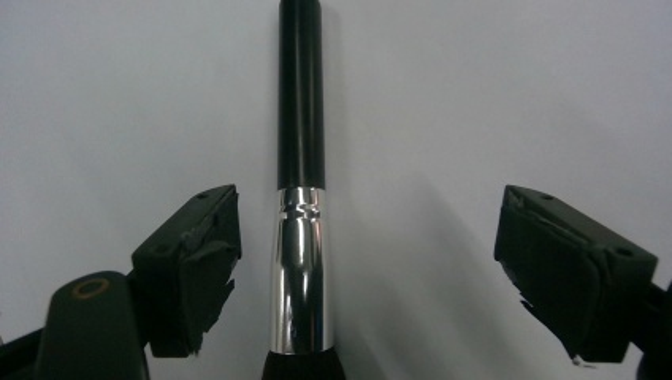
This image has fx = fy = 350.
The spot at pixel column 544, row 345 and the spot at pixel column 206, row 203: which is further from the camera?
=> The spot at pixel column 544, row 345
Find the depth of the spot at pixel column 243, row 219.
=> Approximately 5.2 inches
Which is further off, the spot at pixel column 549, row 341 or the spot at pixel column 72, row 163?
=> The spot at pixel column 72, row 163
The spot at pixel column 447, row 333 is less than 2.5 inches from camera, true?
=> No
